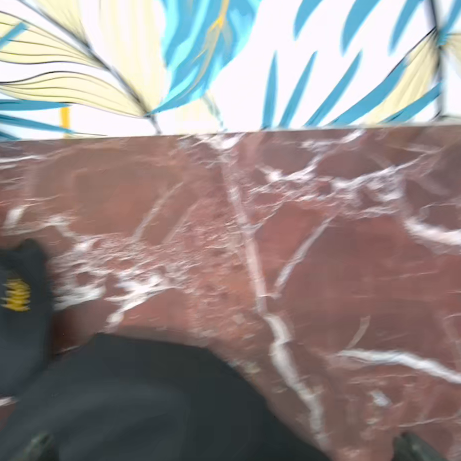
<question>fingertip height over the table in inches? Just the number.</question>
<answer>7.4</answer>
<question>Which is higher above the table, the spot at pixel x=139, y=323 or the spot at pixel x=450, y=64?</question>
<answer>spot at pixel x=450, y=64</answer>
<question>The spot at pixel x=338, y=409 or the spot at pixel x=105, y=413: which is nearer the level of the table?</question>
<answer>spot at pixel x=338, y=409</answer>
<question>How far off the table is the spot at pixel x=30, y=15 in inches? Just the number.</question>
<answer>5.8</answer>
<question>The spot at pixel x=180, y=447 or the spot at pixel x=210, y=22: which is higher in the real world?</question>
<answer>spot at pixel x=210, y=22</answer>
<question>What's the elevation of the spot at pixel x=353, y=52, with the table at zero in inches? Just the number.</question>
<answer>3.1</answer>
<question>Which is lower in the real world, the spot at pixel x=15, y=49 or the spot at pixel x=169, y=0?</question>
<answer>spot at pixel x=15, y=49</answer>
